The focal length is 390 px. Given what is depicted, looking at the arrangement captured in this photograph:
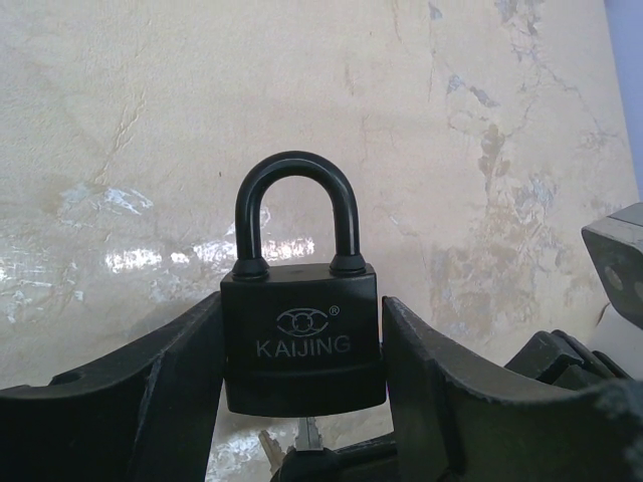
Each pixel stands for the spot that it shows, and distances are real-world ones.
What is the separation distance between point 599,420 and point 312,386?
9.8cm

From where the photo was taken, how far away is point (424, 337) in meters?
0.103

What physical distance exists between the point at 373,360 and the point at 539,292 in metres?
0.332

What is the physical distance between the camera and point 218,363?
0.134m

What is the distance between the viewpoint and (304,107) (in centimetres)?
28.9

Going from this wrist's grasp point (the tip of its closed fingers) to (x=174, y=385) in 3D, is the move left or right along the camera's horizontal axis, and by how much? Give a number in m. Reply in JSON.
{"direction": "left", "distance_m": 0.029}

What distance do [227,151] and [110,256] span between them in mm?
97

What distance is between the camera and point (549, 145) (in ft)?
1.426

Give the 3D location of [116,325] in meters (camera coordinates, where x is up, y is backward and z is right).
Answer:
(-0.045, -0.215, -0.117)

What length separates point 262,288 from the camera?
0.126 metres

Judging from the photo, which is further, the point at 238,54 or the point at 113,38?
the point at 238,54

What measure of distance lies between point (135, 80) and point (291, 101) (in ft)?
0.339

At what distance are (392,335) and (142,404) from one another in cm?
7.6

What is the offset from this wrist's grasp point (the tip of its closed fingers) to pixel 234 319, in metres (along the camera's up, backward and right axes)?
(0.000, 0.020, -0.022)

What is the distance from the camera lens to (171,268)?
0.232 metres

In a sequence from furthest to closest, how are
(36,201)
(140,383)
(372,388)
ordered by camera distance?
1. (36,201)
2. (372,388)
3. (140,383)

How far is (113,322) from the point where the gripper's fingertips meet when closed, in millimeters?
130

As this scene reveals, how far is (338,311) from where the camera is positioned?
0.126m

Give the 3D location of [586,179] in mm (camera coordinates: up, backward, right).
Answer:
(78, -463, 309)

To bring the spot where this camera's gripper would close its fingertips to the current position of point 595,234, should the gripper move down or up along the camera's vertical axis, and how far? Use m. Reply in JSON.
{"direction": "up", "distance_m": 0.028}

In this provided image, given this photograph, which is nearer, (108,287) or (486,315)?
(108,287)

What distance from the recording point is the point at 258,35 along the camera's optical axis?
0.914 ft

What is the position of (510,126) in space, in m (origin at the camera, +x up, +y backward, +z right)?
(0.123, -0.405, 0.191)

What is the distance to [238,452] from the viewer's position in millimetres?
237

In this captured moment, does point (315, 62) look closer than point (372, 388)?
No

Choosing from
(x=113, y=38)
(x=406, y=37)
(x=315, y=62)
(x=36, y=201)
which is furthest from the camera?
(x=406, y=37)

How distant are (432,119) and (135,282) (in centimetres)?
27.6
